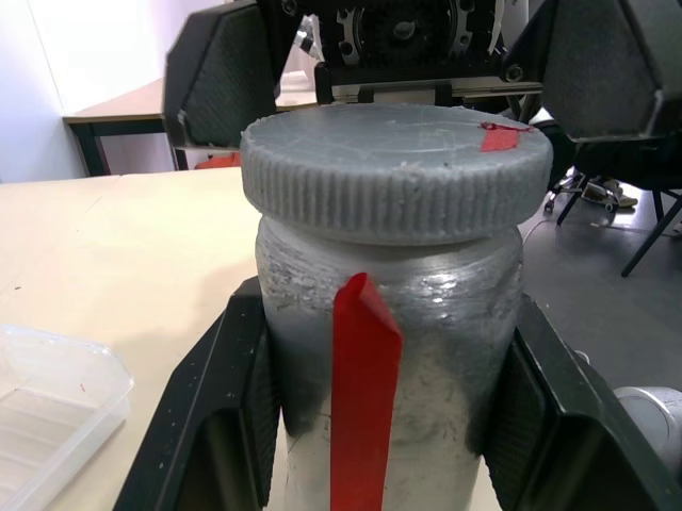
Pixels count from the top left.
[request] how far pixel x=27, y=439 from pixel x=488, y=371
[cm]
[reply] Roughly 27.2 cm in a straight line.
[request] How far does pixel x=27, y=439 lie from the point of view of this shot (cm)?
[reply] I'd estimate 23.1 cm.
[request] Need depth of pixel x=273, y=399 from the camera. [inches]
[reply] 2.9 in or so.
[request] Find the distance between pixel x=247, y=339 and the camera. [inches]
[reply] 2.6 in.
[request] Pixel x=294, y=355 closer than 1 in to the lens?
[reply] no
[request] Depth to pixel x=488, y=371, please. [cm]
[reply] Estimated at 6.6 cm.
